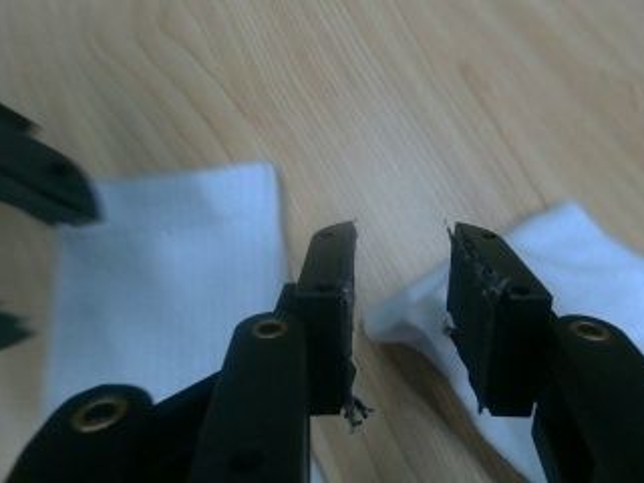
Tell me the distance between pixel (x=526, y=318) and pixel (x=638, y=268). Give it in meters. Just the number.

0.091

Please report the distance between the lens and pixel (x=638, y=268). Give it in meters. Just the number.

0.131

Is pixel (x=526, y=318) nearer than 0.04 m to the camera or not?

nope

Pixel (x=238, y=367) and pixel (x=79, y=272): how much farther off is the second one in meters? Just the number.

0.081

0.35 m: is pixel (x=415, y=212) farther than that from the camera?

nope

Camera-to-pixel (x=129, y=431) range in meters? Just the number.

0.057

